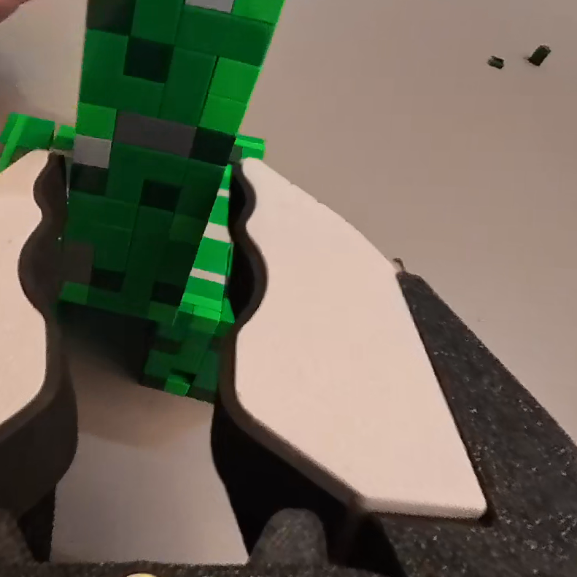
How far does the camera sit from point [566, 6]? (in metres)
0.504 m.
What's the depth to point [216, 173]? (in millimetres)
119 mm.
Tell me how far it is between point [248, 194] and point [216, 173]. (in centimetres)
1.2 cm.
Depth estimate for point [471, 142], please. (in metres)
0.347 m.
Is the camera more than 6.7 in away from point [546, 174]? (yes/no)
Yes.
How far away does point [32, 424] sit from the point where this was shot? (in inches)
2.6 in.
